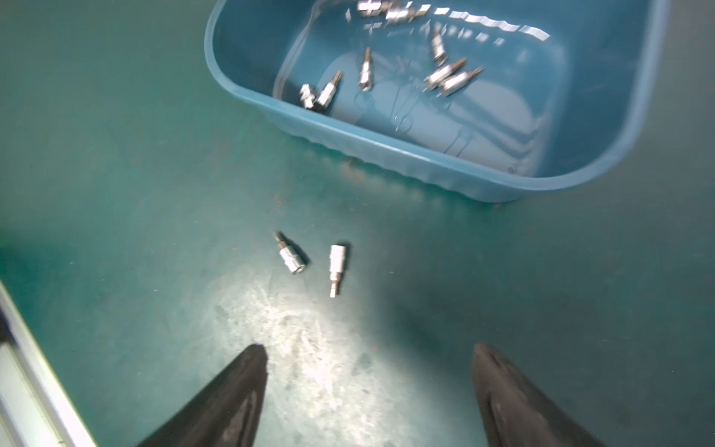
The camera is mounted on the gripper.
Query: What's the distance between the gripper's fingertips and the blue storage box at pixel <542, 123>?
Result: 8.0 inches.
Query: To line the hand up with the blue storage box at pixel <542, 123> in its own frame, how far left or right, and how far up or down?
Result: Right 5.2 inches, up 2.5 inches.
